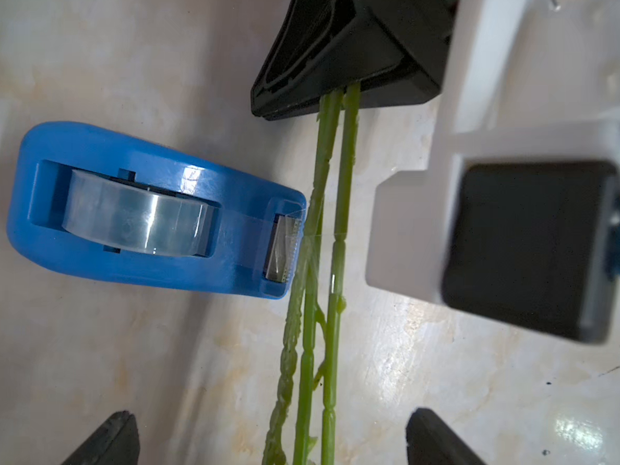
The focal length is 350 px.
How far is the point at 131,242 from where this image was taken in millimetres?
115

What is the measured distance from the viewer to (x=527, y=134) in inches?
2.94

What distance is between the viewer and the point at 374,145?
0.628 ft

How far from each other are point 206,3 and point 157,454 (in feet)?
0.727

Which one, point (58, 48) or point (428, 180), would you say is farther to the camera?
point (58, 48)

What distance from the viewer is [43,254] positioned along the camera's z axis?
0.392 feet

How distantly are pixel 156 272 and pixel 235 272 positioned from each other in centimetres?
3.3

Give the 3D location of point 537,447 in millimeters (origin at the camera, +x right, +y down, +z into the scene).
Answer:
(132, 119, 223)

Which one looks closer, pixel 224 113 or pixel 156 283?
pixel 156 283

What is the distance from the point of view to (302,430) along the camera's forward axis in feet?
0.393

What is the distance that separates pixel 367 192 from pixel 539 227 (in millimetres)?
125

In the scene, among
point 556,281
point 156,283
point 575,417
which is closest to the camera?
point 556,281

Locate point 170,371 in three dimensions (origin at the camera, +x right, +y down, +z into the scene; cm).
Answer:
(-7.5, 7.0, 17.8)

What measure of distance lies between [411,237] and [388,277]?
1.1 centimetres

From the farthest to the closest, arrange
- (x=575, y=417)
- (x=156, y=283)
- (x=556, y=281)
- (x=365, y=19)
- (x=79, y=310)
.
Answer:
(x=575, y=417) → (x=79, y=310) → (x=156, y=283) → (x=365, y=19) → (x=556, y=281)

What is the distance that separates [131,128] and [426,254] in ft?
0.499

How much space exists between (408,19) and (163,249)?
0.340 ft

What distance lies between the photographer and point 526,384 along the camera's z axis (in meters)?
0.219

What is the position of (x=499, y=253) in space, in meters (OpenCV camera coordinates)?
(0.036, 0.004, 0.074)

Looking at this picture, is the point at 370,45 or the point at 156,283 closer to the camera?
the point at 370,45

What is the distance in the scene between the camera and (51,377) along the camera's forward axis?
0.166m

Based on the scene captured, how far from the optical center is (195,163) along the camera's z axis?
138mm

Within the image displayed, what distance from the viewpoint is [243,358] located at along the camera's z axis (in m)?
0.186
